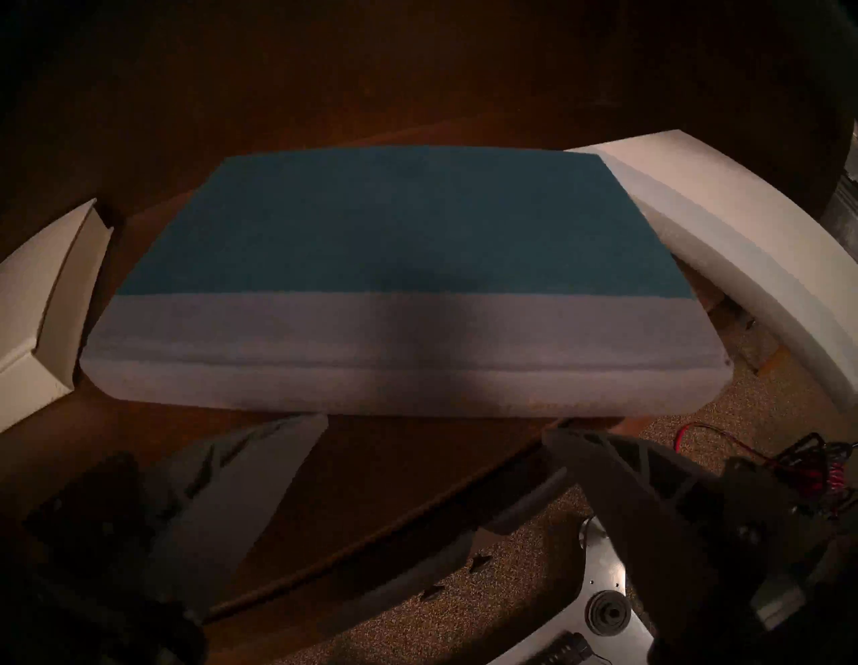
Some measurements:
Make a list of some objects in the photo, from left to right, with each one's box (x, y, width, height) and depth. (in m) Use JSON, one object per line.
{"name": "teal and white book", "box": [81, 147, 651, 269], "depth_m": 0.109}
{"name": "silver metal bracket", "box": [489, 517, 164, 148], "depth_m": 0.519}

